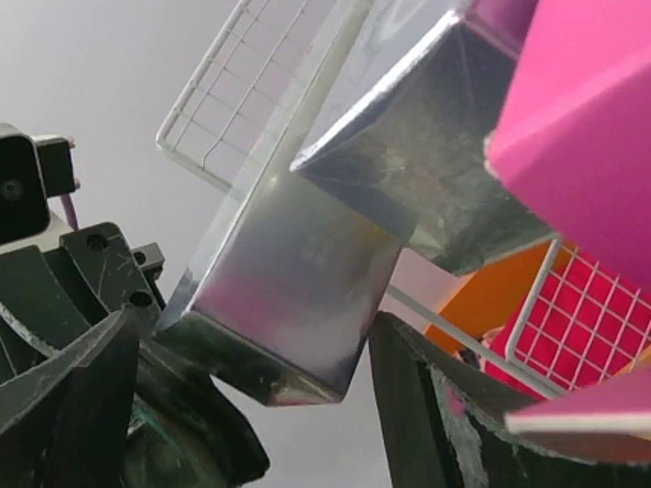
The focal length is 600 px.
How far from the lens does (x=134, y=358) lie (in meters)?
0.139

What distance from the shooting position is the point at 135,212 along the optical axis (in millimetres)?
626

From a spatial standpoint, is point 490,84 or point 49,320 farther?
point 49,320

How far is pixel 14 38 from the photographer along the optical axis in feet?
1.785

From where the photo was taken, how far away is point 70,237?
202 mm

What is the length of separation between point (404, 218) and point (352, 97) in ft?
0.072

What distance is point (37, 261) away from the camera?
0.191 m

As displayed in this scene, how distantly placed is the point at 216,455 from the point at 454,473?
0.180 feet

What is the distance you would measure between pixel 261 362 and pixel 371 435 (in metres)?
0.690

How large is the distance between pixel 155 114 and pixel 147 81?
0.110 ft

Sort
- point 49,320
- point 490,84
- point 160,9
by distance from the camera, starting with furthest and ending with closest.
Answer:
point 160,9 → point 49,320 → point 490,84

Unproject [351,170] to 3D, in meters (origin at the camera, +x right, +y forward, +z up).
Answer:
(0.004, 0.091, 0.011)

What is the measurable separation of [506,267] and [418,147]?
0.601 meters

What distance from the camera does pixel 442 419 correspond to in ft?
0.319

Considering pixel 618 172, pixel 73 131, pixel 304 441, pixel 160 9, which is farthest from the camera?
pixel 304 441

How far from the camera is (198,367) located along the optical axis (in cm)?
14.5

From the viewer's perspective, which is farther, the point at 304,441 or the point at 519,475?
the point at 304,441

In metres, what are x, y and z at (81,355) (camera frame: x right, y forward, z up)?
(-0.045, 0.106, -0.021)

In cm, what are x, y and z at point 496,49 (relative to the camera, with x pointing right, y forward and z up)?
(1.8, 6.5, 2.1)

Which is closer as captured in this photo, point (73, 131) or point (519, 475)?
point (519, 475)

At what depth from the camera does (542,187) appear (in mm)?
50

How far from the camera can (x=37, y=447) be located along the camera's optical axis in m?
0.078

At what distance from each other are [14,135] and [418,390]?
0.178 m
